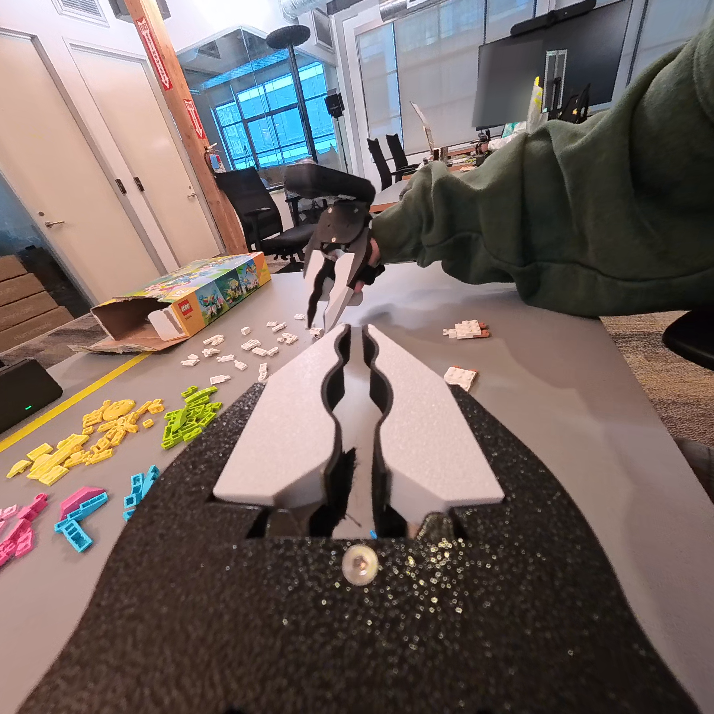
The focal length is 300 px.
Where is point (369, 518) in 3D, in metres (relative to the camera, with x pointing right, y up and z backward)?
(0.007, -0.100, -0.186)

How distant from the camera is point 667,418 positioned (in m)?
0.98

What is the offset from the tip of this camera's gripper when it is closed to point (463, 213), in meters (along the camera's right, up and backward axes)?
(0.118, 0.145, -0.181)

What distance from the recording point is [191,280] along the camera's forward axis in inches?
21.10

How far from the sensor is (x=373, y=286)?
0.52m

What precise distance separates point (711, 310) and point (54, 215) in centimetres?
457.6

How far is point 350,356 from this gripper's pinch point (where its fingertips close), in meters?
0.19

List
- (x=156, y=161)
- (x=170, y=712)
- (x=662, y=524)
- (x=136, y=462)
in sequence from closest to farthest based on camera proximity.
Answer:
(x=170, y=712) < (x=662, y=524) < (x=136, y=462) < (x=156, y=161)

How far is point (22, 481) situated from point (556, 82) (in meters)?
3.06

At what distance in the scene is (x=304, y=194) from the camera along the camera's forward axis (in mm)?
319

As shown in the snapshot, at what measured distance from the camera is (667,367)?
3.805 ft

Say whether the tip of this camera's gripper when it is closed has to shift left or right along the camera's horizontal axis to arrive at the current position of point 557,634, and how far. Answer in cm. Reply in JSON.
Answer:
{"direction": "right", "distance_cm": 2.8}

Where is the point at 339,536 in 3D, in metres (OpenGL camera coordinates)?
(-0.010, -0.108, -0.180)

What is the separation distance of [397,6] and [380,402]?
7.12 meters

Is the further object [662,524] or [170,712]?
[662,524]

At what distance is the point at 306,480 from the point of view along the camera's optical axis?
6.7 cm

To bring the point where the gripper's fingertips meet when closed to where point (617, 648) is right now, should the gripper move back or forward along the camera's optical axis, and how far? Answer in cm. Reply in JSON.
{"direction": "back", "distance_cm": 10.8}

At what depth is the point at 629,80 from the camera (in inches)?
171.67

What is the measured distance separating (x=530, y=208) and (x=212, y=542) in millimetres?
350

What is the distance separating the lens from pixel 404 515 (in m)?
0.07

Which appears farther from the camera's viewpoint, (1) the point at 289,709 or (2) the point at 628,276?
(2) the point at 628,276

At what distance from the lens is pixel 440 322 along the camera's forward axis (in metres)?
0.37

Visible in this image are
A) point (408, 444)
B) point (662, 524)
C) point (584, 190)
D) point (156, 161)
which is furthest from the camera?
point (156, 161)

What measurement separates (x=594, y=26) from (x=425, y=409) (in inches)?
234.65

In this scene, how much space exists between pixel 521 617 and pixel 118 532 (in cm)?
26.7

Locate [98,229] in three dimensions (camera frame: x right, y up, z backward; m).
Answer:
(-2.914, 1.437, -3.380)

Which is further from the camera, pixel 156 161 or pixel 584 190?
pixel 156 161
